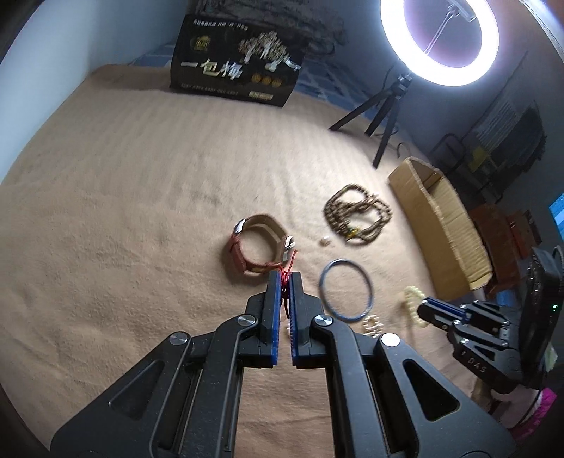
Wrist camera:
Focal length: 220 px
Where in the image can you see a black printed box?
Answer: [236, 70]
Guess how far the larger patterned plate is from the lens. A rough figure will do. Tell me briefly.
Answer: I don't see any larger patterned plate in this image.
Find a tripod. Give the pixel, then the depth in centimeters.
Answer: [401, 87], 30 cm
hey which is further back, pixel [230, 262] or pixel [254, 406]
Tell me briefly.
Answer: Pixel [230, 262] is the more distant one.
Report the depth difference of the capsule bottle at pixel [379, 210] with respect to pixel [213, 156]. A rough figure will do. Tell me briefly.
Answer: I don't see any capsule bottle in this image.
